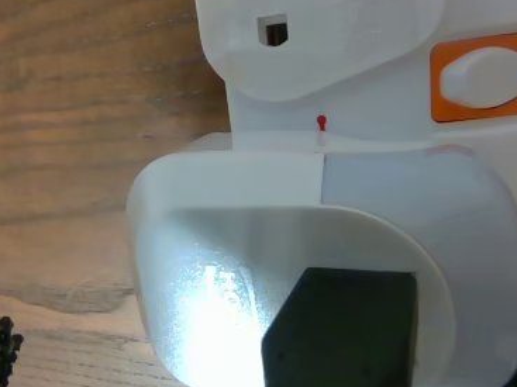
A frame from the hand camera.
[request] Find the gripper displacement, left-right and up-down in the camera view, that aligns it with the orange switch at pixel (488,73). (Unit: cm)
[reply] right by 5.1, up by 5.2
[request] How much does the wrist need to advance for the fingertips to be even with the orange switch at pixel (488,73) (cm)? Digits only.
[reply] 1.4
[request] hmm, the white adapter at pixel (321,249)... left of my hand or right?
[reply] right
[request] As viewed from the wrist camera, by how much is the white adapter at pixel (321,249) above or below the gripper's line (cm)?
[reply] up by 3.2
